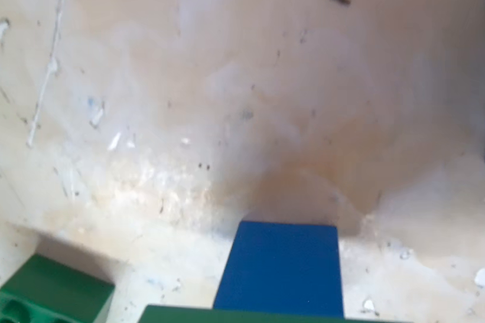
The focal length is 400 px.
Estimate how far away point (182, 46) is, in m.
0.112
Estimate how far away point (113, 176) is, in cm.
13.0
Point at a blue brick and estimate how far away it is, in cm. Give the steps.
Pixel: (282, 266)
Opposite edges: (226, 264), (339, 272)
Span in pixels = sqrt((339 - 226)^2 + (272 - 264)^2) = 113 px
Actual span ≈ 3.1 cm
Depth = focal length * actual span / span in pixels = 400 * 3.1 / 113 = 11.0 cm
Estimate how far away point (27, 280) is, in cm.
13.5
